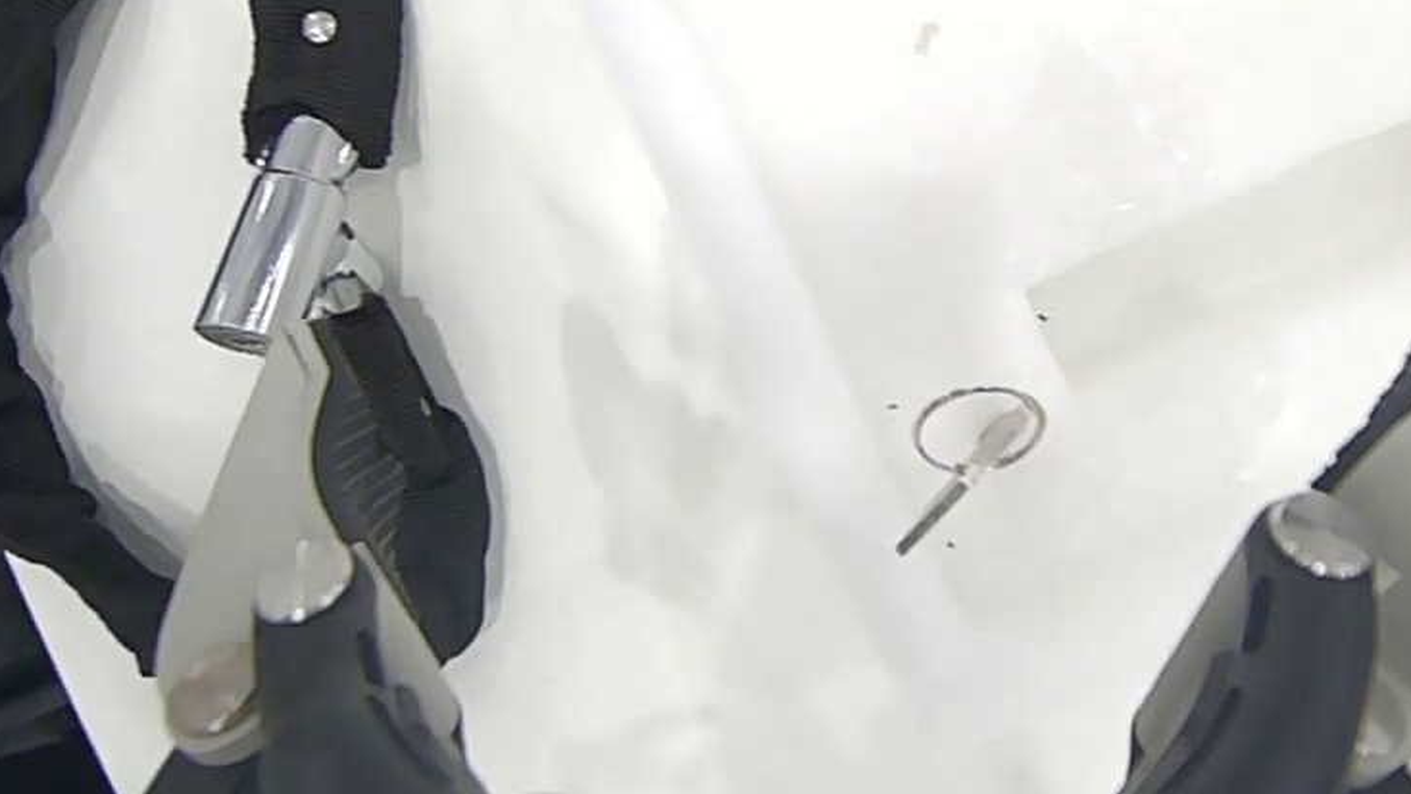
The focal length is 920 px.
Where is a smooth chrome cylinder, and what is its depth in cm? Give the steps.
Location: (266, 237)
Endpoints: (241, 352), (332, 129)
Span in the image = sqrt((332 - 241)^2 + (352 - 129)^2) = 241 px
True span ≈ 4.9 cm
Distance = focal length * true span / span in the image = 920 * 4.9 / 241 = 18.7 cm
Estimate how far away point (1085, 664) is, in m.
0.204
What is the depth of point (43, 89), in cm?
21.5
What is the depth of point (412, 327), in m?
0.217
